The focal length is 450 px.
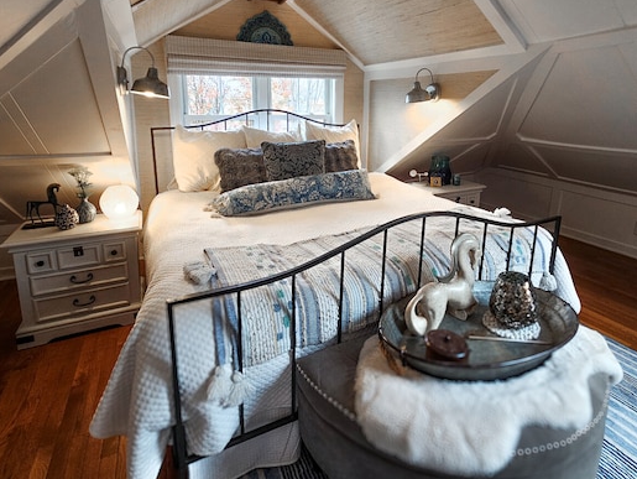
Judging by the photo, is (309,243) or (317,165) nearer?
(309,243)

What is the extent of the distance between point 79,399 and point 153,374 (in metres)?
1.00

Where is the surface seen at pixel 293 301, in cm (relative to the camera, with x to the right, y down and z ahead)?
(-8, 20, 146)

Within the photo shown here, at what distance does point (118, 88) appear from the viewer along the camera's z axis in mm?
2403

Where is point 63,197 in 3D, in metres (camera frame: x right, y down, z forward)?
(-1.64, -0.27, 3.01)

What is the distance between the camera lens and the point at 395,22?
3.28 metres

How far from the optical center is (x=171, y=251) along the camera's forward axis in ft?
6.24

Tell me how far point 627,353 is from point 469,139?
227 centimetres

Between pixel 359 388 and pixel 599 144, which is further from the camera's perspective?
pixel 599 144

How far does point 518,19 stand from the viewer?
8.83 ft

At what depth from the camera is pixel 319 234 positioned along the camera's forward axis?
2.12 meters

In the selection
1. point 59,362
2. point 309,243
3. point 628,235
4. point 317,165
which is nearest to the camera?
point 309,243

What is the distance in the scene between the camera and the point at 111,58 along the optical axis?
214 cm

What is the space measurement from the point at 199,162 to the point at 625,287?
3.14 m

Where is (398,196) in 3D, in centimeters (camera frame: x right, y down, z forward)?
(54, -28, 293)

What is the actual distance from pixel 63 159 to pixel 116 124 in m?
0.42

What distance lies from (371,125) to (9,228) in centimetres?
305

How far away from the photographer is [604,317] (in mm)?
2715

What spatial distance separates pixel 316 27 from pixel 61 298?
2893 millimetres

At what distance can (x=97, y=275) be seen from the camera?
8.73 feet

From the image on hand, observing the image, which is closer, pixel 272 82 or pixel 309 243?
pixel 309 243

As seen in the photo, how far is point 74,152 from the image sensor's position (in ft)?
8.61

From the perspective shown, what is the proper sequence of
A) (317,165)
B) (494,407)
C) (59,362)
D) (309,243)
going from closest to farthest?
(494,407) < (309,243) < (59,362) < (317,165)
